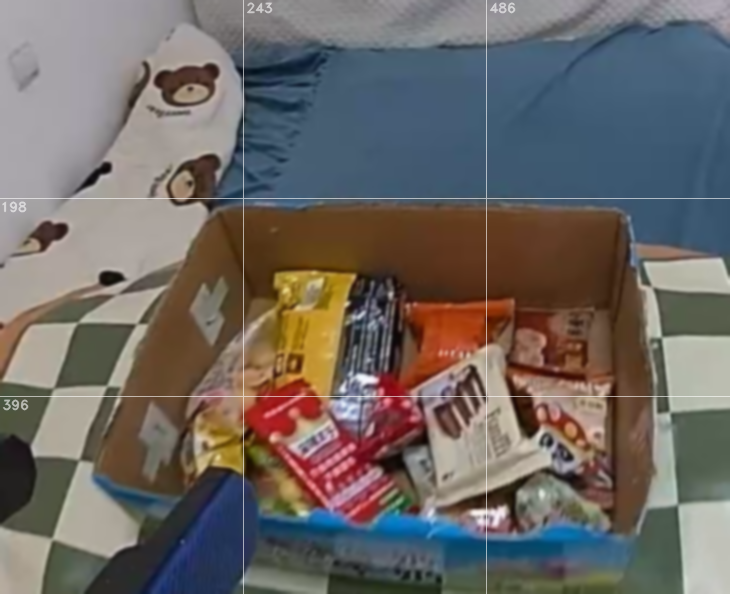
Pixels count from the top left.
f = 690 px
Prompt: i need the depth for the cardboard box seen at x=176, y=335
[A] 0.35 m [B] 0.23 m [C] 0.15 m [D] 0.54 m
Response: [D] 0.54 m

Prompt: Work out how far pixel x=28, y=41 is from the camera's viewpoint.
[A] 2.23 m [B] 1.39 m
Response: [B] 1.39 m

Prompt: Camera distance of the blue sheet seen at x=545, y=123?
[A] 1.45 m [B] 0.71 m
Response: [A] 1.45 m

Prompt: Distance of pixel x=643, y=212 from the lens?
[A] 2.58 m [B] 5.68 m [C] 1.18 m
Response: [C] 1.18 m

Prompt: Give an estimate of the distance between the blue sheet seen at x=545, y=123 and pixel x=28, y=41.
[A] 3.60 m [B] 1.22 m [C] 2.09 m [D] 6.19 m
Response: [B] 1.22 m

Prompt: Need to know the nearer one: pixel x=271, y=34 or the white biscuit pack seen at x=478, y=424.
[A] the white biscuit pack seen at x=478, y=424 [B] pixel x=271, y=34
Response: [A] the white biscuit pack seen at x=478, y=424

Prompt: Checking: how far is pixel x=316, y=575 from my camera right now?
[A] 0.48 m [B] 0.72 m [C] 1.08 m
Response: [A] 0.48 m

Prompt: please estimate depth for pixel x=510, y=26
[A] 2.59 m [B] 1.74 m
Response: [B] 1.74 m

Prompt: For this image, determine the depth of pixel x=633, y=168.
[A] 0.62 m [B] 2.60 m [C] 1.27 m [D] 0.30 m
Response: [C] 1.27 m

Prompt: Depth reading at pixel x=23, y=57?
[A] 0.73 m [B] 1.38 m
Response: [B] 1.38 m

